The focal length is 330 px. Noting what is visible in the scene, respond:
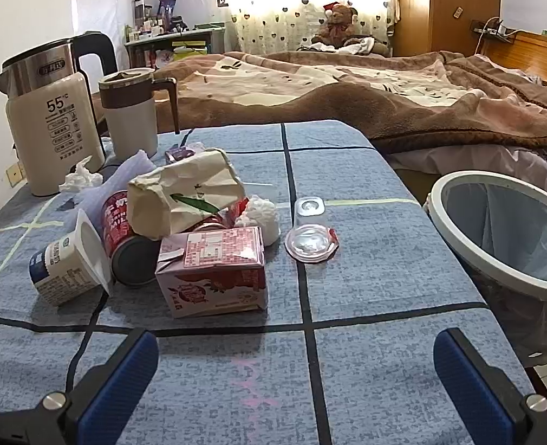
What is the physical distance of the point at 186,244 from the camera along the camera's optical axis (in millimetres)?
215

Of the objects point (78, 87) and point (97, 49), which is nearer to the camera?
point (78, 87)

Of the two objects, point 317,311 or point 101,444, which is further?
point 317,311

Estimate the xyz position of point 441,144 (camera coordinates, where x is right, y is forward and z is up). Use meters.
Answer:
(0.371, 0.663, 0.176)

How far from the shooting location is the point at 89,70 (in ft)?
5.73

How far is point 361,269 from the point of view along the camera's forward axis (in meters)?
0.27

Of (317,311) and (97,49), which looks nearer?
(317,311)

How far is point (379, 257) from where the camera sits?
0.905ft

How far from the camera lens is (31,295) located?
0.802 ft

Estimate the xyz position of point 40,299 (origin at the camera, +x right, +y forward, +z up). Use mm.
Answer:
(-210, 240, -66)

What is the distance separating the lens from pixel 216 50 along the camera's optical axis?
91.98 inches

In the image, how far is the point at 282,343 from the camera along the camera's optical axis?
207mm

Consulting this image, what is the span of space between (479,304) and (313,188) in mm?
214

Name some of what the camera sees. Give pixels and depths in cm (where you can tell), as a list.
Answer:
- pink carton (213, 276): 20.6 cm
- yogurt cup (69, 265): 22.1 cm
- clear lid (311, 242)
- bench (381, 295): 23.6 cm
- crumpled tissue pack (186, 195): 24.5 cm
- kettle (50, 116): 37.1 cm

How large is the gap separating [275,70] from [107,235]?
1367 mm

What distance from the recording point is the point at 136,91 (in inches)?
16.69

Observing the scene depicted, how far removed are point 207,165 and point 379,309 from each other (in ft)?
0.56

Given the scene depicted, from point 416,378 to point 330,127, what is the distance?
1.520ft
